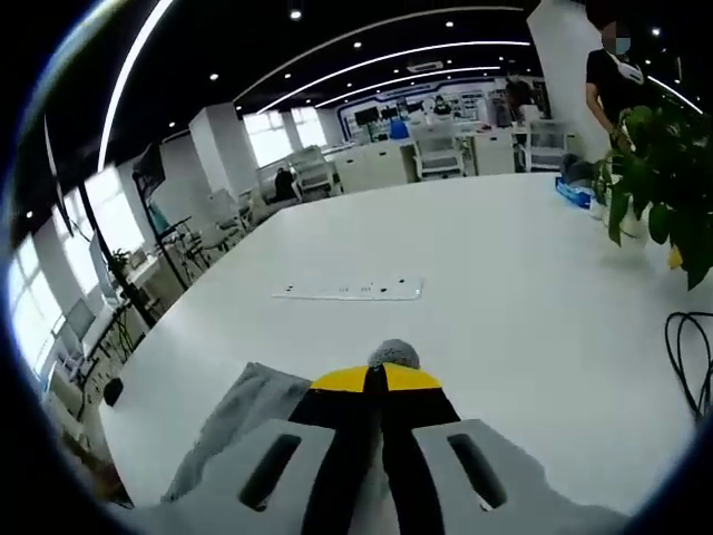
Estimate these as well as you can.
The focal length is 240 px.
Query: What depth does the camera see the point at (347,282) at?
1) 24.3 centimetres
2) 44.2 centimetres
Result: 2
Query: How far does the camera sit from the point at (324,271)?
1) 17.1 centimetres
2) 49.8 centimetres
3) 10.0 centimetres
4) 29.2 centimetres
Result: 2
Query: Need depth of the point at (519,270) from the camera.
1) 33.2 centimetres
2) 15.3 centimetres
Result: 1
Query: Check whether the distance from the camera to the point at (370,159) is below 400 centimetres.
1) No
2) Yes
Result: 2
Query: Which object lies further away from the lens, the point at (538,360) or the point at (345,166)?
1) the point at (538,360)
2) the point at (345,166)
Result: 2
